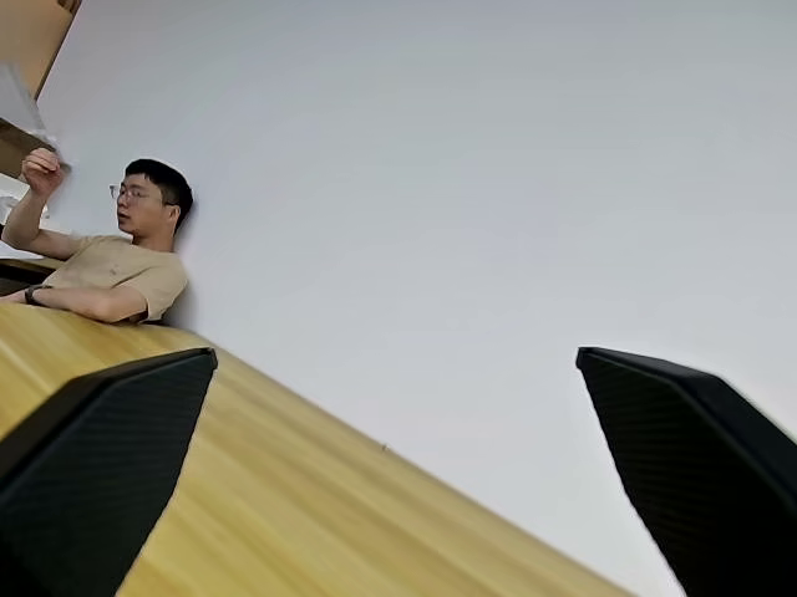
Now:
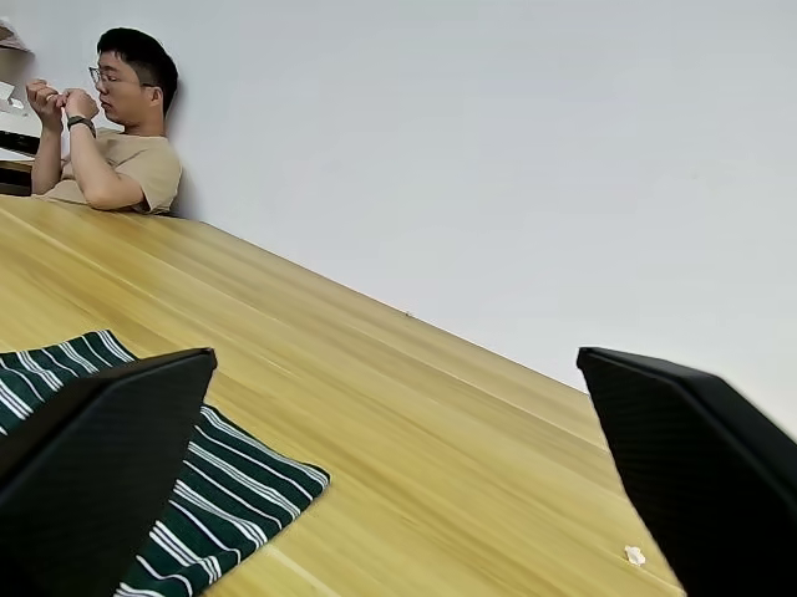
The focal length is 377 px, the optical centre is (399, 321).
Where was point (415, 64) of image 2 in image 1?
[408, 223]
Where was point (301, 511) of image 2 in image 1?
out of view
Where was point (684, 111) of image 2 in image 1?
[658, 292]
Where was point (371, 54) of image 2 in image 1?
[370, 210]
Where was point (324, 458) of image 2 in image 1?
out of view
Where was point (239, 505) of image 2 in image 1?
out of view
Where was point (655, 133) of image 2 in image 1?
[631, 309]
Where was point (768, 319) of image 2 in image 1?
hidden
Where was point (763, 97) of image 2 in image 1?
[736, 286]
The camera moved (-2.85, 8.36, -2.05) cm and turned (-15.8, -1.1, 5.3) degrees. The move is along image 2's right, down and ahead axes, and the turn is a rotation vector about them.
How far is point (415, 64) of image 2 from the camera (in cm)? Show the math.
Same point in image 1: (408, 223)
Lens distortion: small
Without the rotation = (408, 223) rotated by (15.8, 1.1, -5.3) degrees = (401, 99)
Parallax in y = 99 - 64 = 35 px
Pixels from centre = 99 - 321 = -222 px
Depth = (focal length × move down - pixels from centre × move ahead) / parallax = (377 × 8.36 - (-222) × (-2.05)) / 35 = (3151.72 - 455.1) / 35 = 2696.62 / 35 = 77.0 cm
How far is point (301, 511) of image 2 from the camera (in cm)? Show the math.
Same point in image 1: out of view, so can't triangulate
Depth ≈ 27.6 cm
